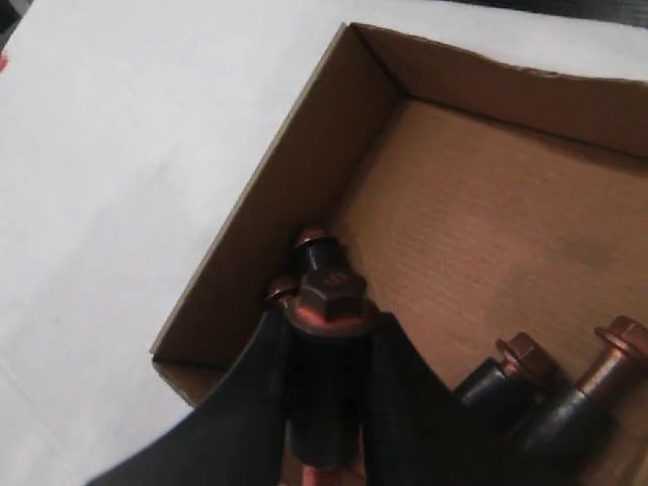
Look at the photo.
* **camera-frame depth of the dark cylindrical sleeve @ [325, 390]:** 113mm.
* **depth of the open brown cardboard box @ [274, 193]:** 198mm.
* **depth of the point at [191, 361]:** 199mm.
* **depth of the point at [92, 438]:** 260mm.
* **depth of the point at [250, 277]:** 204mm.
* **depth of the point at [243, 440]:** 78mm.
